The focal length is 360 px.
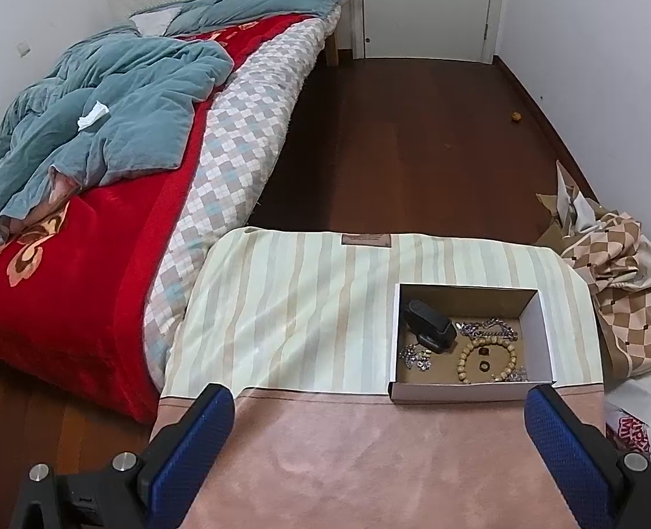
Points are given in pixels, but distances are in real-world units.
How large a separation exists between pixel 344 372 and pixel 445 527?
8.65 inches

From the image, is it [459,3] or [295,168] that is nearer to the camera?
[295,168]

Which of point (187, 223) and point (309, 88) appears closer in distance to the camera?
point (187, 223)

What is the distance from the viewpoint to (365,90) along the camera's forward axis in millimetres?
1744

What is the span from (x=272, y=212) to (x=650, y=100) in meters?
1.305

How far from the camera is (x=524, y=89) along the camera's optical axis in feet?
5.072

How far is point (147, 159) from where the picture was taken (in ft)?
2.043

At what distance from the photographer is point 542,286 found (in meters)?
0.434

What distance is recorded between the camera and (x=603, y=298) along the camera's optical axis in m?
0.676

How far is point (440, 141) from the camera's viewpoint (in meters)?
1.397

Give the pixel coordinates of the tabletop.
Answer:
[316, 496]

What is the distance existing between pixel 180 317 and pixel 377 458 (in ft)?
1.103

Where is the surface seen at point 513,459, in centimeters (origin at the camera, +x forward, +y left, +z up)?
(31.5, -20.7, -22.2)

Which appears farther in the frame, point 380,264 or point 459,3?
point 459,3

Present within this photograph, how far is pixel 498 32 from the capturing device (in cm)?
173.9

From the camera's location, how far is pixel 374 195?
1230 mm

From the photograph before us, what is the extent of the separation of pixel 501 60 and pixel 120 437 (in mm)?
2671

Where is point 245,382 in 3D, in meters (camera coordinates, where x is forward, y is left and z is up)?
(0.412, 0.101, -0.142)
